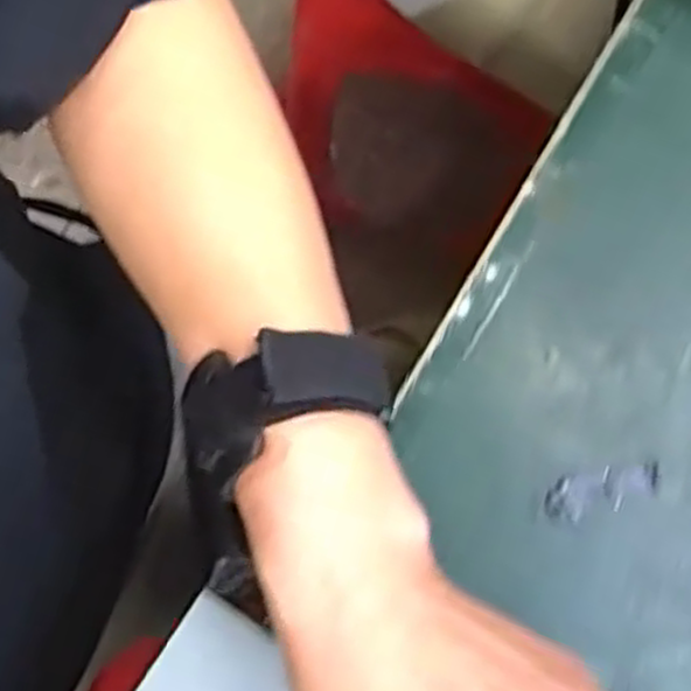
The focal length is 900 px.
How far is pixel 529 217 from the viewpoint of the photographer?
33.8cm

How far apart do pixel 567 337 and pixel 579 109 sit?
91 mm

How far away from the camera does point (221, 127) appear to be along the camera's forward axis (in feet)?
0.913

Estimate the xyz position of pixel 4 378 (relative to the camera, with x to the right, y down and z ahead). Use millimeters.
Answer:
(-108, 10, 285)

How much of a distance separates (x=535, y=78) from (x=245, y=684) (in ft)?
1.510

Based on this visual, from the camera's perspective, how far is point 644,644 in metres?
0.306

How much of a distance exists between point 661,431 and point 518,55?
0.365 meters

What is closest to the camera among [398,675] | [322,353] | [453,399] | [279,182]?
[398,675]

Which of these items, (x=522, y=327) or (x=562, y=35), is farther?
(x=562, y=35)

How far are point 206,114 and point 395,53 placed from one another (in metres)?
0.482

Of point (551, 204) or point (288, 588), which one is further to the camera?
point (551, 204)

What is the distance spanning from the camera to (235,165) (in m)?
0.277

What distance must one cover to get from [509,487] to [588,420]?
3.7 cm

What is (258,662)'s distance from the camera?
30.3 centimetres

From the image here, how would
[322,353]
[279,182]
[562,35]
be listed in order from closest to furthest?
[322,353], [279,182], [562,35]

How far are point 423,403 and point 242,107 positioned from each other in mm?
123

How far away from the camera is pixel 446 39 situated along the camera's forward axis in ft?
2.098

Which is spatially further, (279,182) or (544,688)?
(279,182)

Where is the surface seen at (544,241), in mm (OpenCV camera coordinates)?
(75, -40, 337)

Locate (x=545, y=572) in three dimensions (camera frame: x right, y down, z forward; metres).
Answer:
(0.069, 0.078, 0.310)

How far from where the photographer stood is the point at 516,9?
1.876 ft

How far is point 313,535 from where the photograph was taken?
23.9 cm

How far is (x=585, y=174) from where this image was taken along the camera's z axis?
1.124ft
